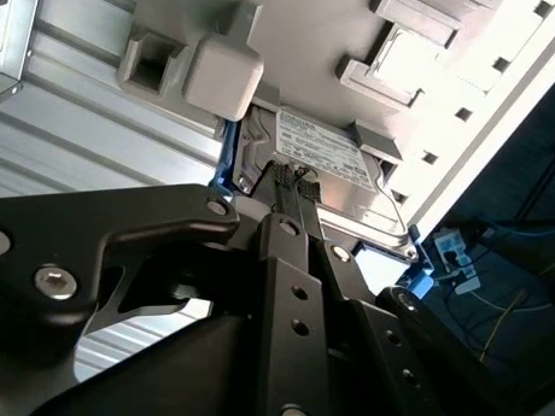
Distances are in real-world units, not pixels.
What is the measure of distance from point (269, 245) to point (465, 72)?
28.9 cm

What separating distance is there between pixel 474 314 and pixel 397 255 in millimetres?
1436

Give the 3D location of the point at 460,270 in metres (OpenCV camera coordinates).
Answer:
(0.523, 0.181, 1.397)

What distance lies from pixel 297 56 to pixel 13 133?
0.227 m

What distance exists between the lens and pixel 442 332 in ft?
0.377

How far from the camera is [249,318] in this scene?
0.300 feet

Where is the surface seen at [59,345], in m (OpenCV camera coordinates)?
(-0.033, 0.021, 0.069)

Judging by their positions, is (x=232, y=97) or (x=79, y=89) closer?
(x=232, y=97)

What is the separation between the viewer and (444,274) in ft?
4.664

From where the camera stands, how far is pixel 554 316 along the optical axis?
4.989ft

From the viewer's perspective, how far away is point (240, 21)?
26.6cm

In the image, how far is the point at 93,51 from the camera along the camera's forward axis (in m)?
0.335

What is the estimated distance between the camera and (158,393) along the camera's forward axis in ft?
0.217

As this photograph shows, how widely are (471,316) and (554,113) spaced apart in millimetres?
657

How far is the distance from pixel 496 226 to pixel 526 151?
21.2 centimetres

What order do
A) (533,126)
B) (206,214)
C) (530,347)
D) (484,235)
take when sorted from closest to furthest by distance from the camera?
(206,214) → (533,126) → (484,235) → (530,347)

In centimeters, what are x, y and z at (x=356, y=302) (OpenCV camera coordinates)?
(1.7, 2.0, 10.3)

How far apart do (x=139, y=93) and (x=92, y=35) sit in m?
0.064

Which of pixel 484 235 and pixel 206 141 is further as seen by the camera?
pixel 484 235

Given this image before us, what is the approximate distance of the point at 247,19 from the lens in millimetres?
268

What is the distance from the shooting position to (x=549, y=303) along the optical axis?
1.494m

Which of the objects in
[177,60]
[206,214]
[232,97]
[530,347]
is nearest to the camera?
[206,214]
